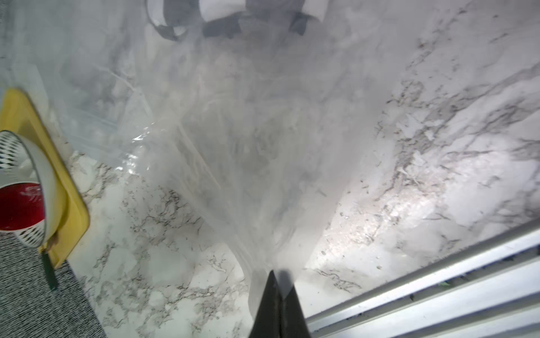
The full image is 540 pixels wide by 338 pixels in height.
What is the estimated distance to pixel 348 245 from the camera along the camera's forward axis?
182mm

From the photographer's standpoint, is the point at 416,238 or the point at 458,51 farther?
the point at 416,238

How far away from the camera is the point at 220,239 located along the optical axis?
237mm

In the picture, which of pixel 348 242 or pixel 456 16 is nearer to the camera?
pixel 456 16

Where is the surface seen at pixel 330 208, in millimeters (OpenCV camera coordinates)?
(53, 32, 182)

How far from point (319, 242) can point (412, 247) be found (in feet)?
0.262

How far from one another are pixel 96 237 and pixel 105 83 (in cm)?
25.6

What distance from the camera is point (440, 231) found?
0.152m

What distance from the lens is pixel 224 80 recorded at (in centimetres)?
19.9

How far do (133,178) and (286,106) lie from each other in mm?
253

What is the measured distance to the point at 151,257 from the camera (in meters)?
0.294

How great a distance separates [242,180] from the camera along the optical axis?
21.1 centimetres

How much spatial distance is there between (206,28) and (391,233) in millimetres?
261

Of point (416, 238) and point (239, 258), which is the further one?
point (239, 258)

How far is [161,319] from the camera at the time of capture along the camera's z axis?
31.3 cm

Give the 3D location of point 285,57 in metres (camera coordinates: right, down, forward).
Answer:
(0.009, -0.099, 0.174)

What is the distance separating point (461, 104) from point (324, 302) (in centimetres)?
20.5

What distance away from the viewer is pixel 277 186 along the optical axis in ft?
0.646

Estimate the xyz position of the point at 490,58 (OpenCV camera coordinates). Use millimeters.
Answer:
(143, -72, 126)

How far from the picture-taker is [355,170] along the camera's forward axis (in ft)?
0.551

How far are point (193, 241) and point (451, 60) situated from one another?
312mm

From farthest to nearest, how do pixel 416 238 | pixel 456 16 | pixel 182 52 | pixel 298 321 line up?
pixel 182 52 → pixel 416 238 → pixel 456 16 → pixel 298 321

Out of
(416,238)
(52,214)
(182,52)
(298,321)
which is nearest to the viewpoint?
(298,321)
